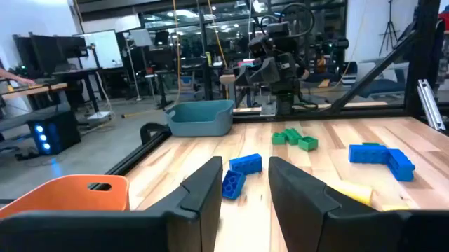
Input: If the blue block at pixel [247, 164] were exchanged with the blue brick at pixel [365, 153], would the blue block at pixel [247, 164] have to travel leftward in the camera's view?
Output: no
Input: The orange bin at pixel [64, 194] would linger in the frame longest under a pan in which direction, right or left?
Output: left
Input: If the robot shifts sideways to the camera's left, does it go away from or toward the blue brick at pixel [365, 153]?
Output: away from
